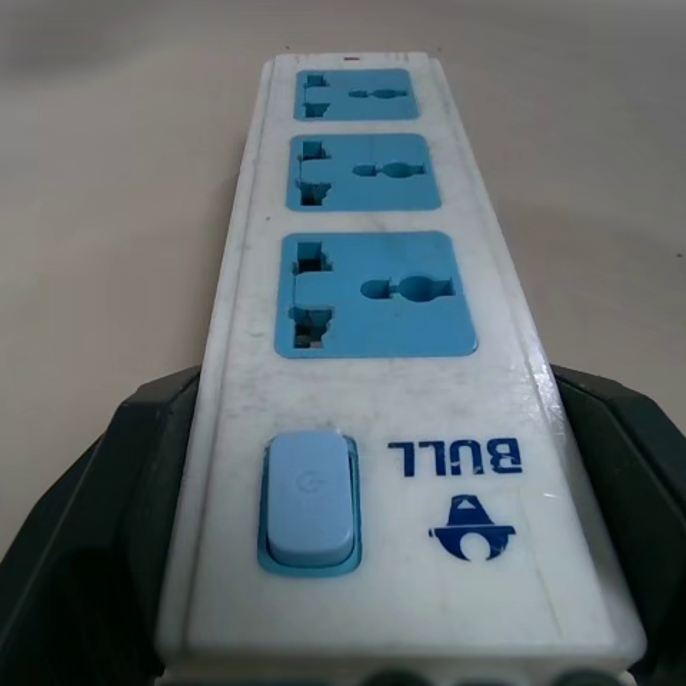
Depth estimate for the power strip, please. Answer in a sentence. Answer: It's about 0.080 metres away.
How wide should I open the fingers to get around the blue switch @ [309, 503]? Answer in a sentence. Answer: I'd estimate 0.012 metres.
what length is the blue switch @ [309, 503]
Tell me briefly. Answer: Maybe 0.018 metres.
